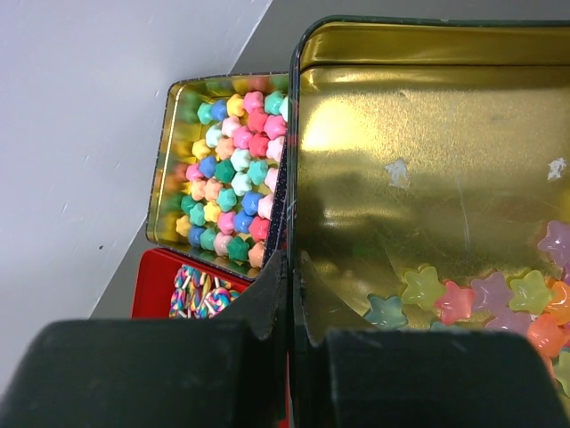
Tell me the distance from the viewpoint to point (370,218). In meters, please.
0.18 m
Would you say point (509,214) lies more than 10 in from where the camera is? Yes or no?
No
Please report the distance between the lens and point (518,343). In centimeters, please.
3 cm
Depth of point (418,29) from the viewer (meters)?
0.15 m
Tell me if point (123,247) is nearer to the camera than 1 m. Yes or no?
Yes
